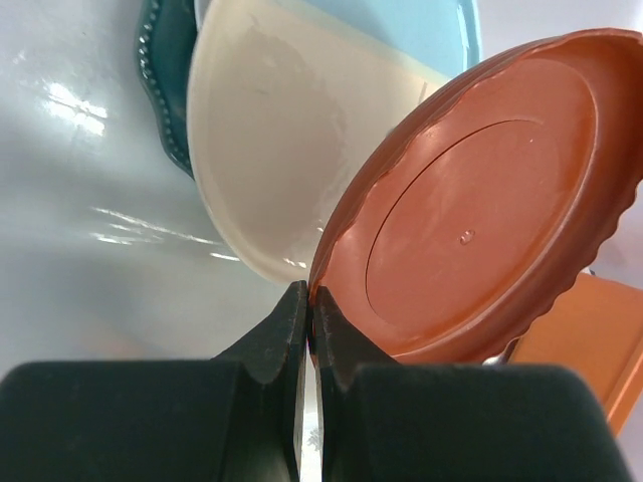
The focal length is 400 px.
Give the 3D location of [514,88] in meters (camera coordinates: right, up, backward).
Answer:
(0.069, 0.054, -0.135)

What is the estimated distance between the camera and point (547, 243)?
20.8cm

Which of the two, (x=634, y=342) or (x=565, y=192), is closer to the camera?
(x=565, y=192)

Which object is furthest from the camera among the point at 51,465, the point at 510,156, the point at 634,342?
the point at 634,342

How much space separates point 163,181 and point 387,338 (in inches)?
5.87

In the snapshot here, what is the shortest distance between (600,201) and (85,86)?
256 millimetres

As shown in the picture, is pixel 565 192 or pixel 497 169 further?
pixel 565 192

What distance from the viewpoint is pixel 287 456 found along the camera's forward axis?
70mm

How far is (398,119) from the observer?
0.782ft

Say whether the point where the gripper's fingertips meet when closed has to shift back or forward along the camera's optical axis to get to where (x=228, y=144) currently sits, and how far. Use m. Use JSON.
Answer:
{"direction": "forward", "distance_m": 0.027}

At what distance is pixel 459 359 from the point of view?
0.217 metres

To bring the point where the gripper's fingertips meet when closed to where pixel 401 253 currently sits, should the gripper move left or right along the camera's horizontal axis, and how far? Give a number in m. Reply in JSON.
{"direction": "right", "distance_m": 0.037}

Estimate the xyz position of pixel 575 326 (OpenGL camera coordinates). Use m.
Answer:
(0.411, -0.129, -0.612)

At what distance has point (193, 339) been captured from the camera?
27.6 centimetres

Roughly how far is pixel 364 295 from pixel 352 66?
0.121 m

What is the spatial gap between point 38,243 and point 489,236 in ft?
0.727

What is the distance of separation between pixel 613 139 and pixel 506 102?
0.073m

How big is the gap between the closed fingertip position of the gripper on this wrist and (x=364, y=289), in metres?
0.025

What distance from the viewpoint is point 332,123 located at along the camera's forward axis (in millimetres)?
209

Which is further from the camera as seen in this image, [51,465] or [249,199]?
[249,199]

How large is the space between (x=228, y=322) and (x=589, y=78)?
25.0 centimetres

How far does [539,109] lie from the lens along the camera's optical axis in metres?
0.148

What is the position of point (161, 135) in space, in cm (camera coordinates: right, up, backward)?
(-7.5, 5.4, -19.3)

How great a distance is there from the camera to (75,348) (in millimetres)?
225

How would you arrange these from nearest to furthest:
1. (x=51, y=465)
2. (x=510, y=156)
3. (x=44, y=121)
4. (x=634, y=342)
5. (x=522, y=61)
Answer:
(x=51, y=465) → (x=522, y=61) → (x=510, y=156) → (x=44, y=121) → (x=634, y=342)

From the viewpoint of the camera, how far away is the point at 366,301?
0.166m

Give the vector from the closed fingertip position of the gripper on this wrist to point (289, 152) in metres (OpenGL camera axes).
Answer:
(-0.011, 0.065, -0.050)
